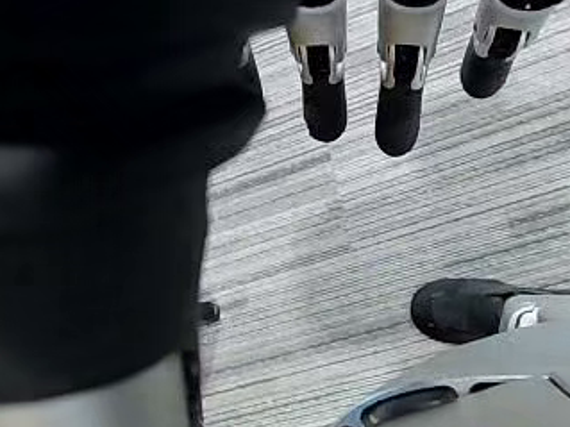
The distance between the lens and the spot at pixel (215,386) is 664 millimetres.
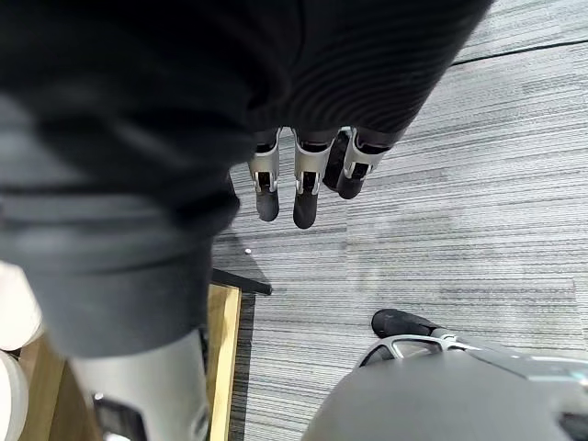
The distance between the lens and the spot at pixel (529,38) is 568 millimetres.
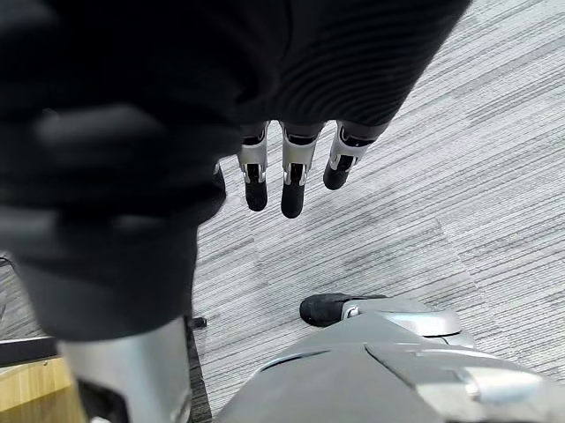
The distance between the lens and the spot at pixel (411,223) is 526 millimetres.
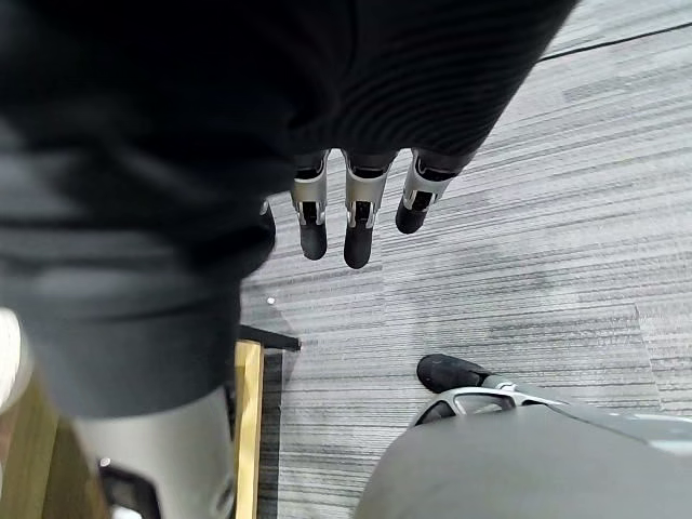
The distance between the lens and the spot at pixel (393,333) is 595 millimetres.
